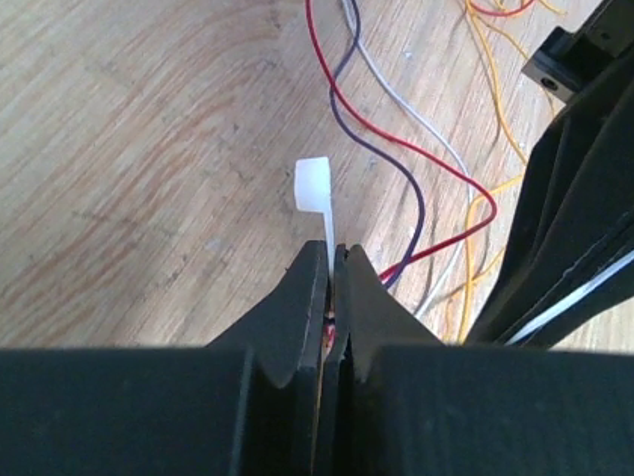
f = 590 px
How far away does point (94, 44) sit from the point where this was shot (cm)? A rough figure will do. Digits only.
19

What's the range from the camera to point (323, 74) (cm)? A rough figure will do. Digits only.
25

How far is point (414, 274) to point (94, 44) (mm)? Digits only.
147

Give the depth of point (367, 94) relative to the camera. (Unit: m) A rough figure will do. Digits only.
0.26

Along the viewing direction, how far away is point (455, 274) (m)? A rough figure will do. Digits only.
0.26

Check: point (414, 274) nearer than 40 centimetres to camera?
yes

